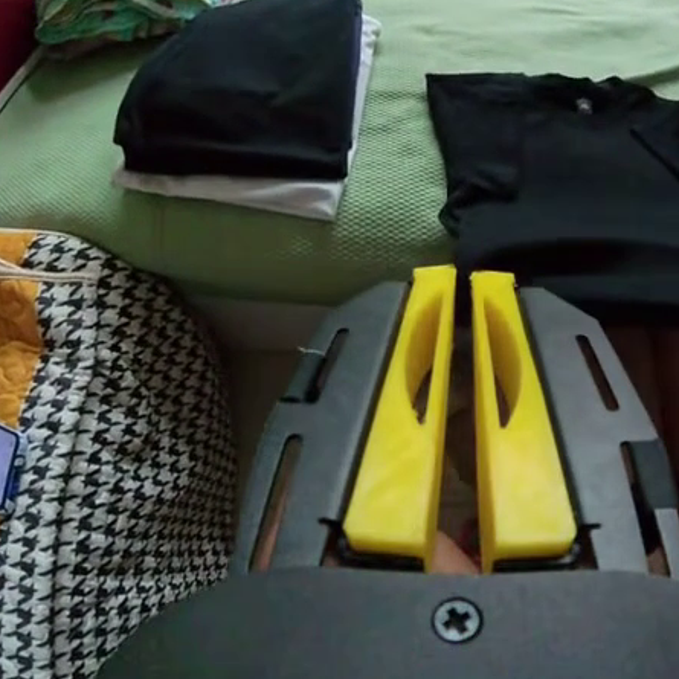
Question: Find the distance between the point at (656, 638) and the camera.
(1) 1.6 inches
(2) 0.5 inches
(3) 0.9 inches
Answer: 1

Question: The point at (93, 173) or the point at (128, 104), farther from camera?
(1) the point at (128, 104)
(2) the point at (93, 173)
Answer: 2

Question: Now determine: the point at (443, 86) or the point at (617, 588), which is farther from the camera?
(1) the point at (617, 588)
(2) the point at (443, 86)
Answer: 2

